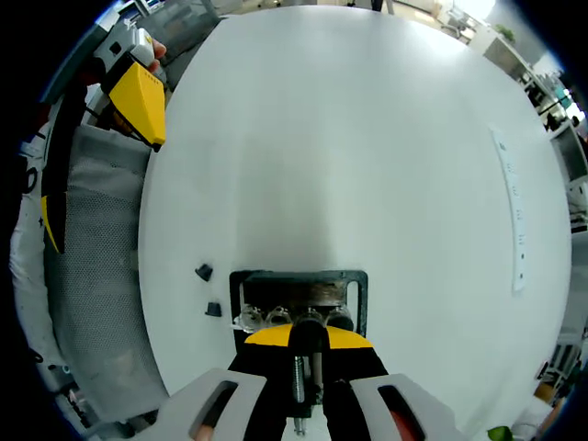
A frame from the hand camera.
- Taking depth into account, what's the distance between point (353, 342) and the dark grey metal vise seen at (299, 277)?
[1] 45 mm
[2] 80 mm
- [2]
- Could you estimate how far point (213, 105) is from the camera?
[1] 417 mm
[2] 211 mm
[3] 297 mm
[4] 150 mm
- [2]
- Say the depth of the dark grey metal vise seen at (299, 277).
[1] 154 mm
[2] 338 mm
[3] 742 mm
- [1]
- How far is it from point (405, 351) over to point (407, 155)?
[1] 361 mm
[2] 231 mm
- [2]
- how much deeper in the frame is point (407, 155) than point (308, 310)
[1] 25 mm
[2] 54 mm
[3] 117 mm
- [2]
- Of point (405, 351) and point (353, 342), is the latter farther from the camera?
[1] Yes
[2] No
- [2]
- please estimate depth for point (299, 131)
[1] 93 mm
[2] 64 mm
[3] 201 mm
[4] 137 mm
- [3]
